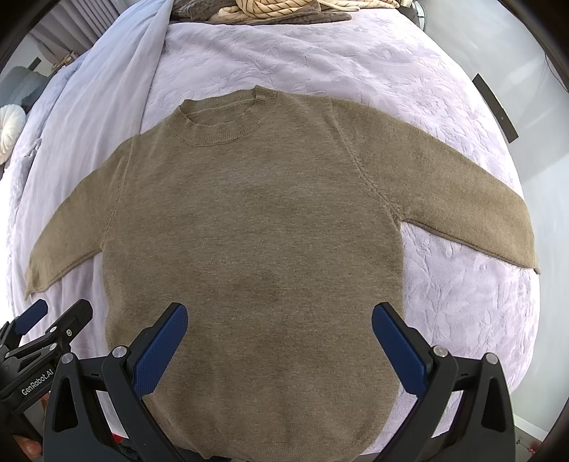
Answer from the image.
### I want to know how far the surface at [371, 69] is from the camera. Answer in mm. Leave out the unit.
254

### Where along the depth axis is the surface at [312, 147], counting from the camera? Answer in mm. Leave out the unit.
254

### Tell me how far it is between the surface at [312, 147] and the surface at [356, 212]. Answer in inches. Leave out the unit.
3.9

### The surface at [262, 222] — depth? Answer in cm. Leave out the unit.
24.6

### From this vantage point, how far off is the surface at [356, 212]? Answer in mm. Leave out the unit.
235

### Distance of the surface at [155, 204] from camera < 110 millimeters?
No.

